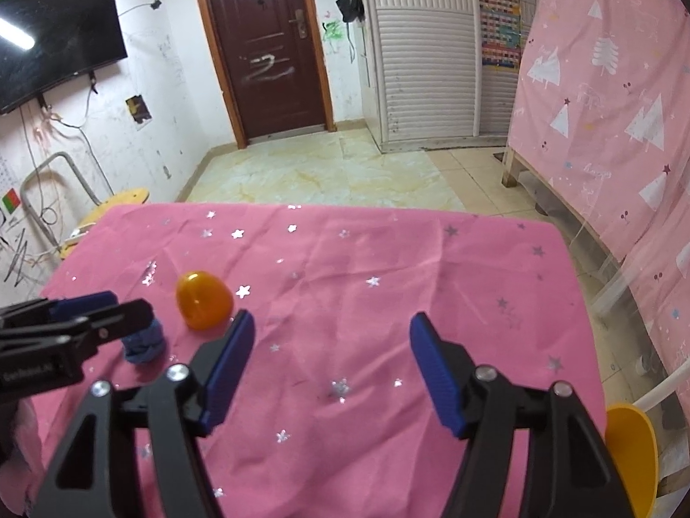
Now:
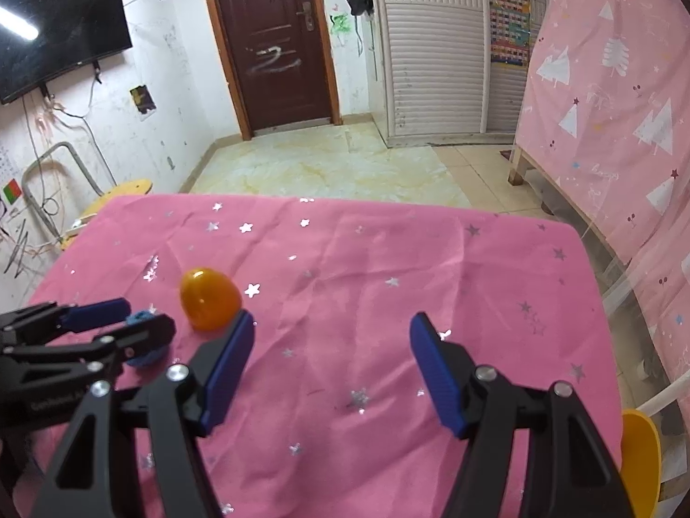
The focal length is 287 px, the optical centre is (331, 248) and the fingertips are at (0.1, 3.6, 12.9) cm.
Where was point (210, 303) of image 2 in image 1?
[204, 304]
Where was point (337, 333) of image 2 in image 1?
[320, 329]
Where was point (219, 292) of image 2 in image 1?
[212, 293]
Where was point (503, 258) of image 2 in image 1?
[481, 257]
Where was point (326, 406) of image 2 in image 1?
[309, 396]
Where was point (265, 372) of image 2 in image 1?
[253, 365]
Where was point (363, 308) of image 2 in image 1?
[345, 306]
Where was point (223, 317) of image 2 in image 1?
[216, 316]
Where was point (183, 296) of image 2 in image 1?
[179, 297]
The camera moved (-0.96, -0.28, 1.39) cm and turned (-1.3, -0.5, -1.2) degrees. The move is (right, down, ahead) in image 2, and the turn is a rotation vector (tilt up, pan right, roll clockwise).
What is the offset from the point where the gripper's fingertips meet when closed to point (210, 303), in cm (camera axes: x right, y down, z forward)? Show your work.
Match in image 1: (204, 304)
Lens distortion: too large to triangulate
Estimated depth ~ 16.3 cm
Right of the camera ~ -7.4 cm
Down from the camera ~ 3.4 cm
Offset = (right, down, depth) - fingertips = (-7.4, 3.4, 16.3) - (0.1, 3.6, 12.9) = (-7.5, -0.2, 3.4) cm
Between the fingers? no
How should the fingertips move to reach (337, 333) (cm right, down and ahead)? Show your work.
Match in image 1: (320, 329)
Lens distortion: small
With the camera's turn undone = (320, 329) rotated by (1.3, 0.5, 1.2) degrees = (321, 322)
Disparity in x = 321 - 337 = -16 px
Pixels from centre = 321 - 331 = -10 px
Depth = (focal length * move right - pixels from centre * move ahead) / disparity = (287 * (-0.96) - (-10) * 1.39) / (-16) = (-275.52 - (-13.9)) / (-16) = -261.62 / (-16) = 16.4 cm
Right of the camera ~ 0.4 cm
Down from the camera ~ 5.0 cm
Offset = (right, down, depth) - fingertips = (0.4, 5.0, 16.4) - (0.1, 3.6, 12.9) = (0.3, 1.4, 3.5) cm
Between the fingers? no
